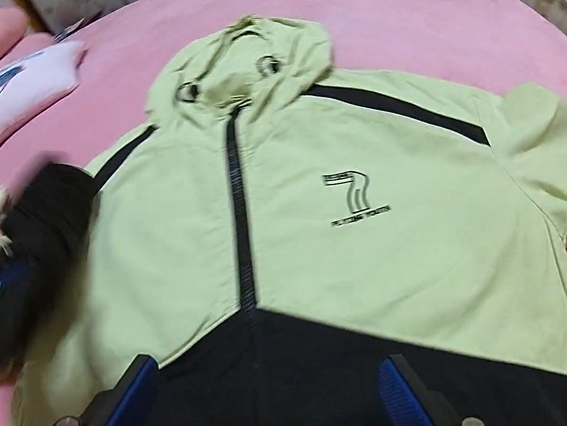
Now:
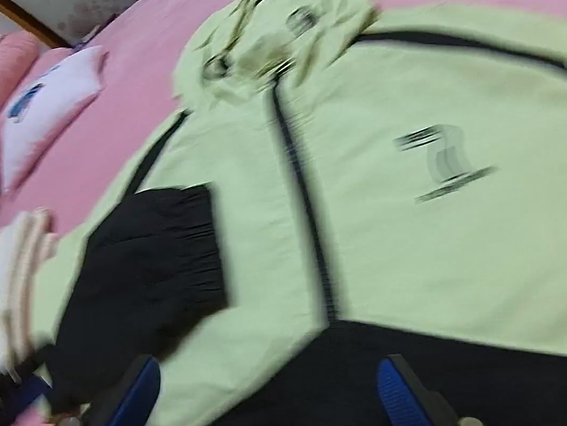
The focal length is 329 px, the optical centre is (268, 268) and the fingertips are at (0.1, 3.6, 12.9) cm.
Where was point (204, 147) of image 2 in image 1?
[165, 159]
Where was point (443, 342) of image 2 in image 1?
[335, 330]
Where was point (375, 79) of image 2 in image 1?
[315, 126]
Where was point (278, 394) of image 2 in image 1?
[195, 362]
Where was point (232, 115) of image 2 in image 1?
[192, 137]
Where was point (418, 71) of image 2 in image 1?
[352, 125]
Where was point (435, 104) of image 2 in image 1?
[359, 153]
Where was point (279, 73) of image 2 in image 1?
[238, 108]
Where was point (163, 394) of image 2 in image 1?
[94, 357]
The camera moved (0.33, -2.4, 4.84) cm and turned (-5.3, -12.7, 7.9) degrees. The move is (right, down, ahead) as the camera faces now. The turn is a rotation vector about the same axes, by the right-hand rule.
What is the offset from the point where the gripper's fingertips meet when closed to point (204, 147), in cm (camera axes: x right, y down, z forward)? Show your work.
Same point in image 1: (165, 159)
Lens distortion: too large to triangulate
Depth by eye: about 26.8 cm
Right of the camera: about -5.5 cm
Down from the camera: about -10.5 cm
From the fingertips = (right, down, depth) - fingertips = (-5.5, -10.5, 26.8) - (0.1, 3.6, 12.9) = (-5.6, -14.1, 13.9) cm
Is that point where the fingertips would close? no
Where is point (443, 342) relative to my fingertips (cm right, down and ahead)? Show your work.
Same point in image 1: (335, 330)
Lens distortion: too large to triangulate
Depth by eye: about 14.2 cm
Right of the camera: about 8.6 cm
Down from the camera: about 3.6 cm
From the fingertips = (right, down, depth) - fingertips = (8.6, 3.6, 14.2) - (0.1, 3.6, 12.9) = (8.5, 0.0, 1.3) cm
Is that point where the fingertips would close? no
